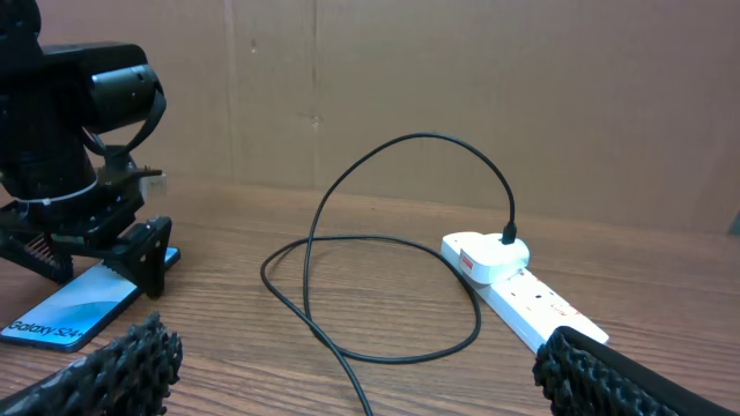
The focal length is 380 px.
Left/right offset of the white adapter @ column 491, row 261 with respect to the end effector, in mm?
Answer: 126 mm to the right
Is the gap between the fingertips and the phone @ column 58, row 327 smaller than 200 mm?
Answer: no
What forward advance puts the fingertips level with the white adapter @ column 491, row 261, in mm?
Answer: approximately 253 mm
